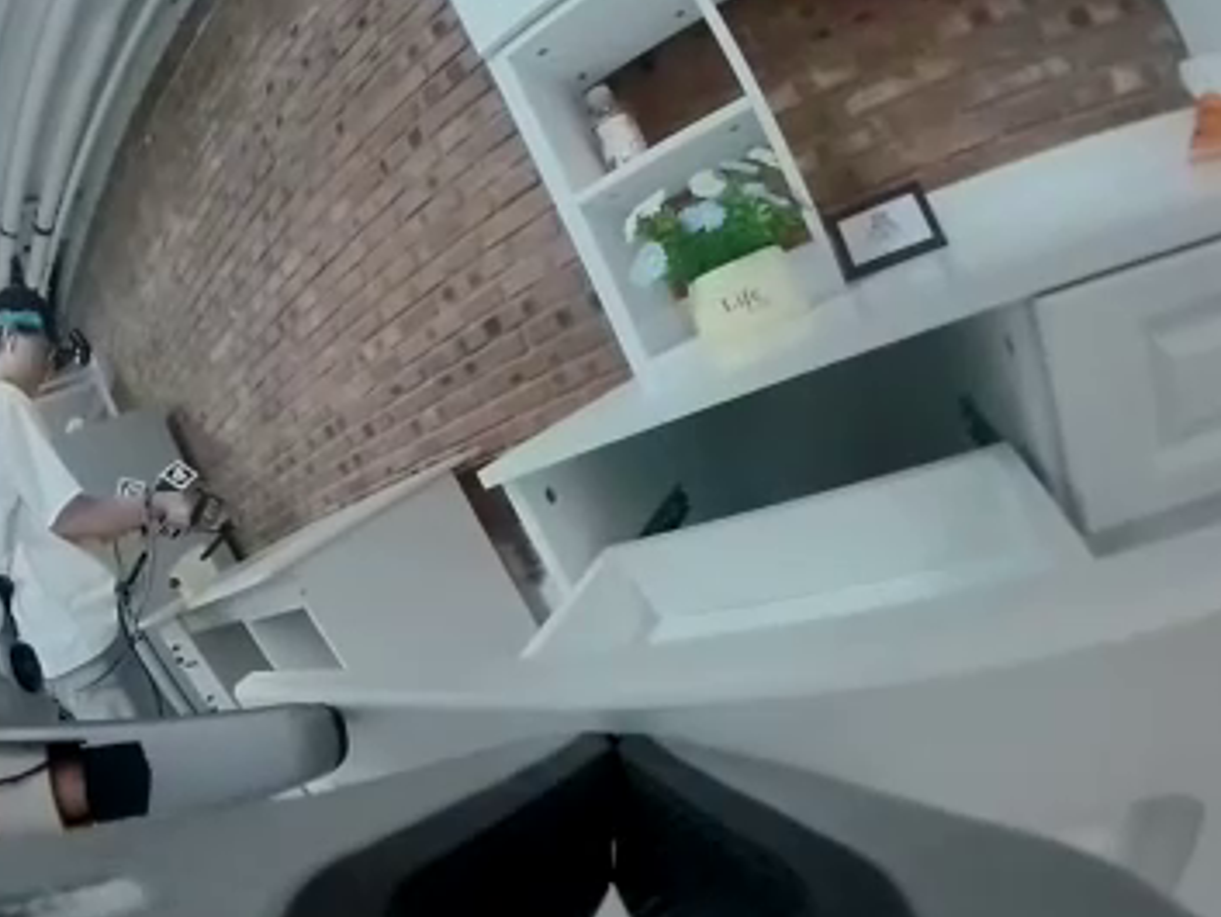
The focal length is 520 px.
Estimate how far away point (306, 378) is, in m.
1.437
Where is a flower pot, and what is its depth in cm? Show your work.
Pixel: (745, 302)
Edges: (697, 331), (796, 282)
Size in the image = √((796 - 697)² + (331 - 282)²) = 110 px
Real size ≈ 11.4 cm
Depth = focal length · real size / size in the image = 520 · 11.4 / 110 = 53.9 cm
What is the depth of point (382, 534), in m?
0.961
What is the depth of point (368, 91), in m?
1.017
